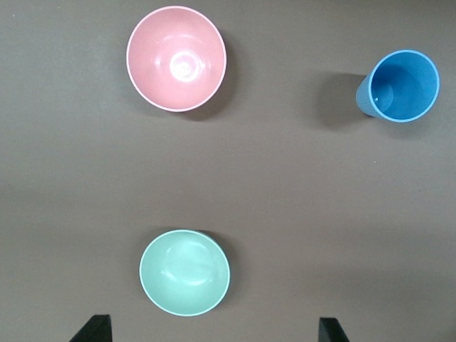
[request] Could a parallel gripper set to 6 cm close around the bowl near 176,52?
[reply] No
